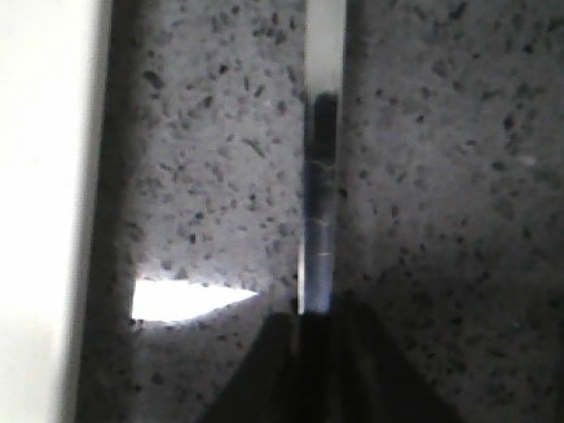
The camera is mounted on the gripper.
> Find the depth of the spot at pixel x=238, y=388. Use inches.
~3.5 in
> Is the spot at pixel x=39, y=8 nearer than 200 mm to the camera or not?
yes
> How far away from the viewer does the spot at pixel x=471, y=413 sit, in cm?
~12.4 cm
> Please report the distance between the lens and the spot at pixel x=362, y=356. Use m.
~0.094 m
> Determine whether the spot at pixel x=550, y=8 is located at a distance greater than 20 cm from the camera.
no
